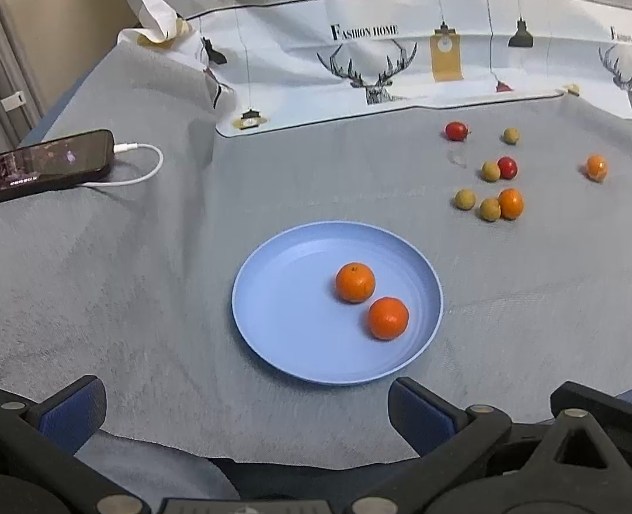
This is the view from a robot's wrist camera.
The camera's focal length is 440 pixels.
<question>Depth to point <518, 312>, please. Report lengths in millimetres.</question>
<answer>about 409 millimetres</answer>
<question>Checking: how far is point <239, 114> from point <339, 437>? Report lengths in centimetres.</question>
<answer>about 57.8 centimetres</answer>
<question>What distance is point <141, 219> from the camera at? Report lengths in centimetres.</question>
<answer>about 37.3 centimetres</answer>
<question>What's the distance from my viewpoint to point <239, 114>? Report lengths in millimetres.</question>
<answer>about 725 millimetres</answer>
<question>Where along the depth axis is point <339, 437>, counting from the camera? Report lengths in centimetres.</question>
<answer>about 32.9 centimetres</answer>
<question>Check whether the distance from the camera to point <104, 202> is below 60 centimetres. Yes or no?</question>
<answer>yes</answer>
